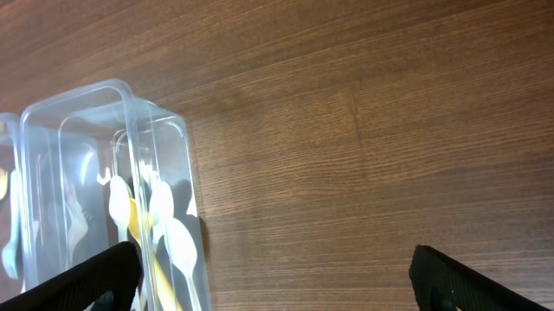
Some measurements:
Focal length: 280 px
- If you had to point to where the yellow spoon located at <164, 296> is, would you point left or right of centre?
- Left.
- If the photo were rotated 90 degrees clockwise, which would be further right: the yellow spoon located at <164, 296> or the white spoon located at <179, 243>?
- The white spoon.
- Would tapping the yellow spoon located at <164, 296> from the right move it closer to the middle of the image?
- No.
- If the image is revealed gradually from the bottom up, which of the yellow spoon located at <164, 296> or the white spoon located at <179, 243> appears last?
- The white spoon.
